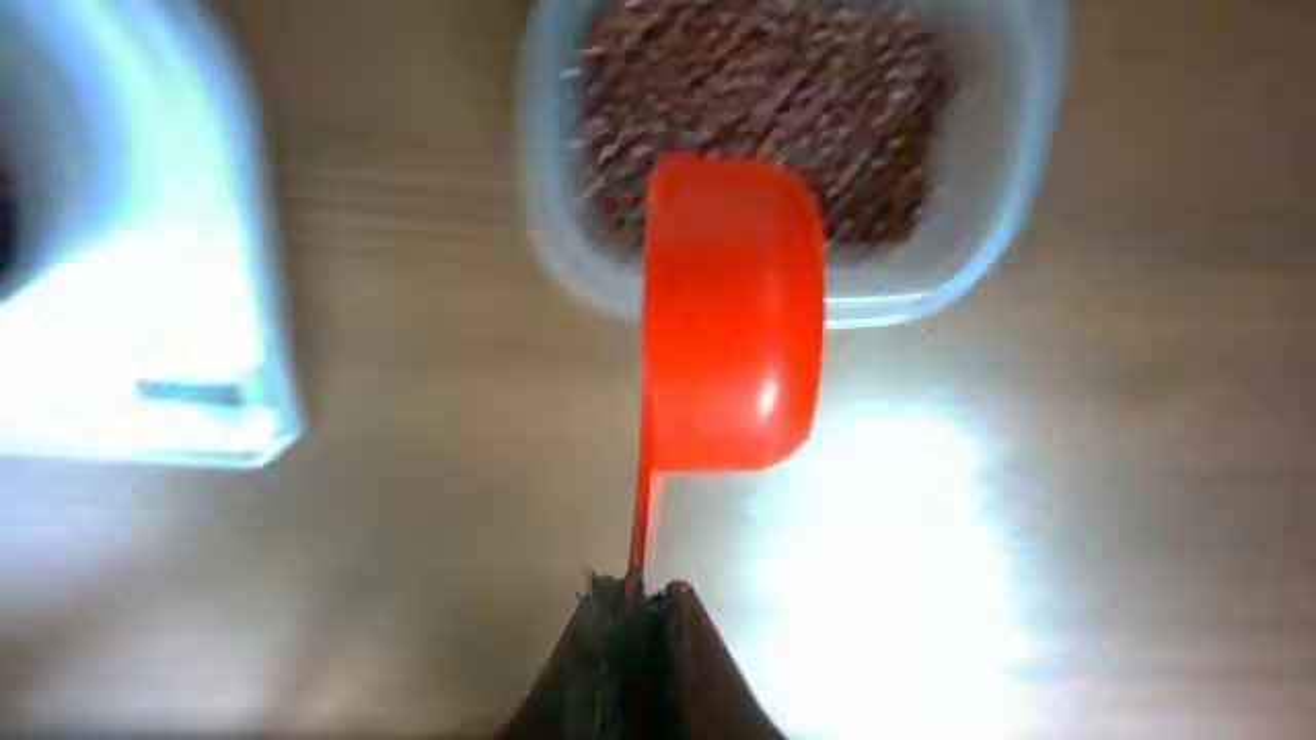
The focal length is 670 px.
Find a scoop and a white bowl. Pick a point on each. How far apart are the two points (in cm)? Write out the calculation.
Scoop: pixel (733, 239), depth ≈ 11.2 cm
White bowl: pixel (1002, 33), depth ≈ 20.3 cm
Gap across the image ≈ 12.4 cm
Depth gap = 20.3 - 11.2 = 9.1 cm
Total distance = √(gap across the image² + depth gap²) = √(12.4² + 9.1²) = 15.4 cm
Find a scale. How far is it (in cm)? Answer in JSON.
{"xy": [144, 327], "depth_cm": 28.3}
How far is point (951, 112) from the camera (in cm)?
23.8
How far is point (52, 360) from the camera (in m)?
0.29
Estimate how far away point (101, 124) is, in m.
0.24
